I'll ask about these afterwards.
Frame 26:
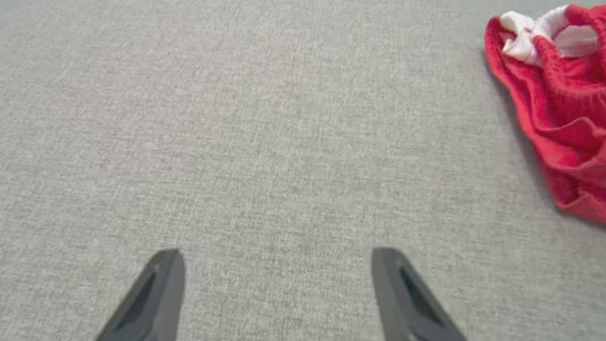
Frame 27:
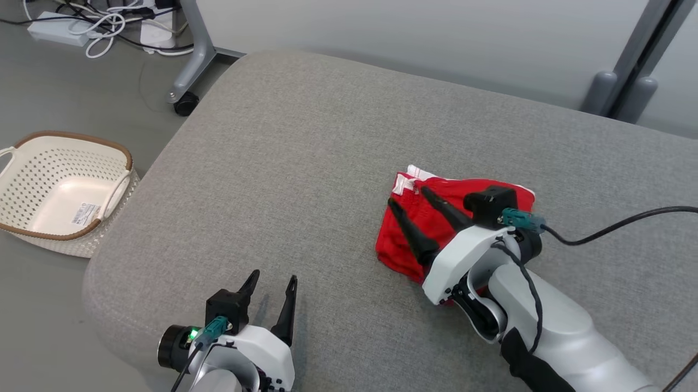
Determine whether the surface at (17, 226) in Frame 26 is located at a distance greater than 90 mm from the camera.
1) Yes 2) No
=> 1)
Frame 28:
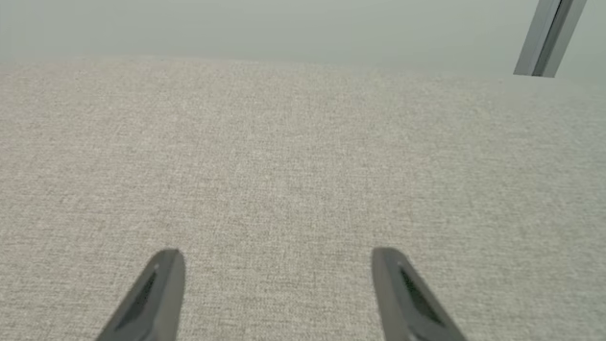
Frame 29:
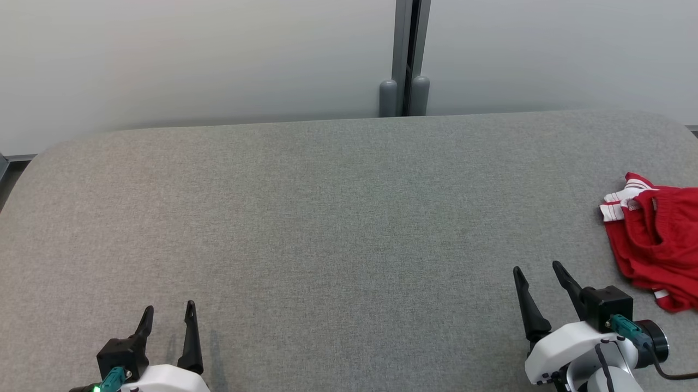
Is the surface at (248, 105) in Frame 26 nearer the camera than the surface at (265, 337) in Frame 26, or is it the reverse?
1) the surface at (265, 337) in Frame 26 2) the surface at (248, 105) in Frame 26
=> 1)
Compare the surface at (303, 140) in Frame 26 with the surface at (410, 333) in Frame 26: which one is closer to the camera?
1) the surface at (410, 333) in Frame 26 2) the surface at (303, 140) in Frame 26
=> 1)
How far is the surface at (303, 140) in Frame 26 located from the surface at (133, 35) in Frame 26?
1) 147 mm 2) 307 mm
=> 1)
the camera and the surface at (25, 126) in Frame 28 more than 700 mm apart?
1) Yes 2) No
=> 2)
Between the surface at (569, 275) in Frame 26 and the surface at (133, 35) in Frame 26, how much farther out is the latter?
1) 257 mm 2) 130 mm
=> 2)
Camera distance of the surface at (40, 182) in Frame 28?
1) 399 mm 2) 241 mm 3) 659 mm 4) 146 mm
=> 2)
